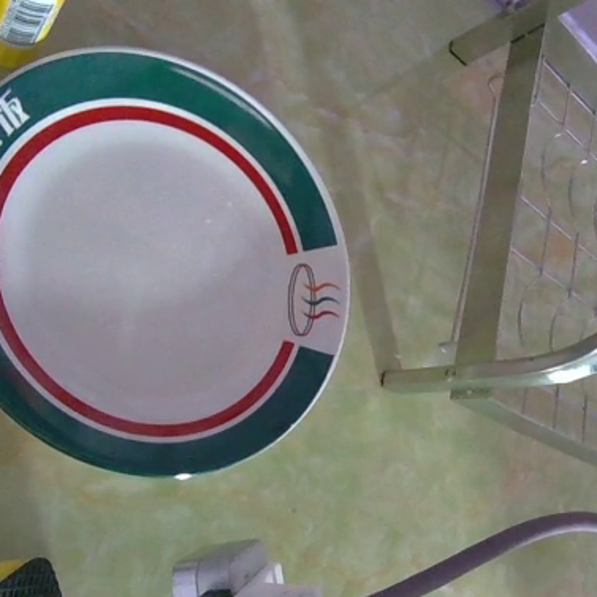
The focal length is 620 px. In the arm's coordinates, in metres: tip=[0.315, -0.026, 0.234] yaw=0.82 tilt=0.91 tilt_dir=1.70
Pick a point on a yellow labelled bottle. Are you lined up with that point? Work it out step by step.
Yellow labelled bottle: pixel (18, 13)
Where the gripper would land, going straight down: (34, 484)
Gap right in the image ~ -0.031 m
Gap up in the image ~ 0.181 m
Image right, in the arm's axes = (cos(yaw), sin(yaw)) = (cos(0.82), sin(0.82)) = (0.682, 0.731)
Image up, in the arm's axes = (-sin(yaw), cos(yaw)) = (-0.731, 0.682)
Move = gap right * image right + gap up * image up = -0.031 * (0.682, 0.731) + 0.181 * (-0.731, 0.682) = (-0.153, 0.101) m
Goal = tip + move = (0.315, -0.026) + (-0.153, 0.101) = (0.162, 0.075) m
Distance to move = sqrt((-0.153)**2 + 0.101**2) = 0.183 m
Lined up (within 0.02 m)? 0.183 >= 0.02, so no
